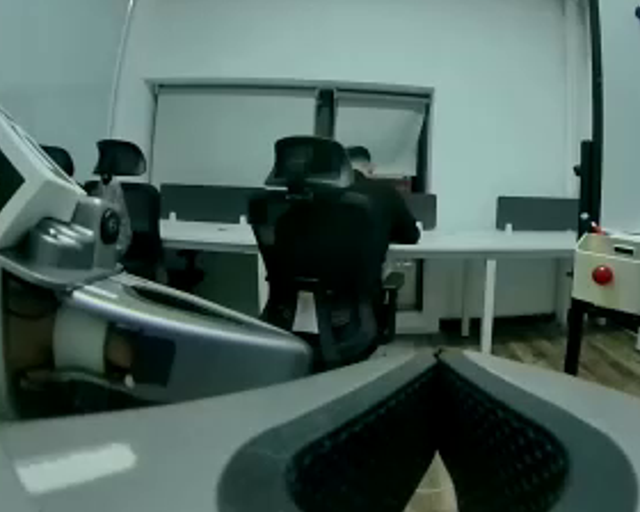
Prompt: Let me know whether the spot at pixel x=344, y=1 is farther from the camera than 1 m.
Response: yes

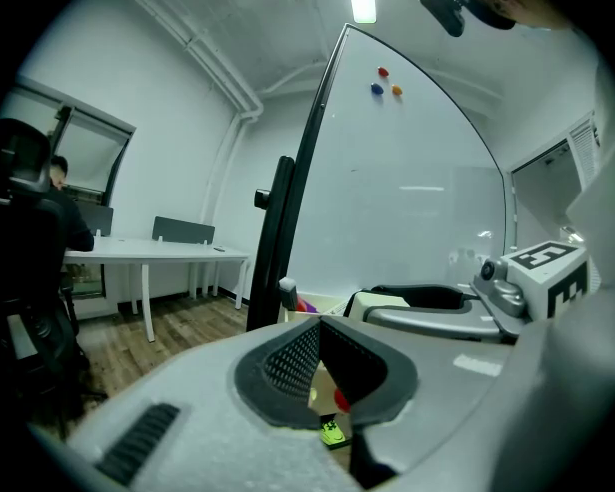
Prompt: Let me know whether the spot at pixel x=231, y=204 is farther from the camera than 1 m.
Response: yes

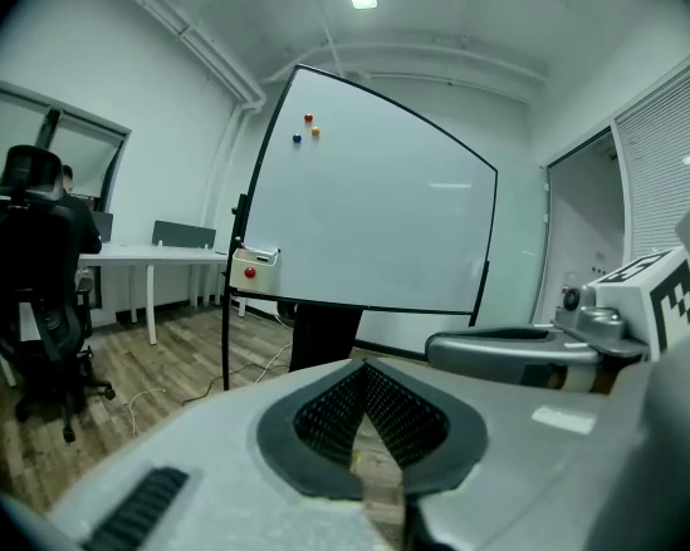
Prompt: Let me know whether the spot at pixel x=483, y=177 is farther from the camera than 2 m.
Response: no

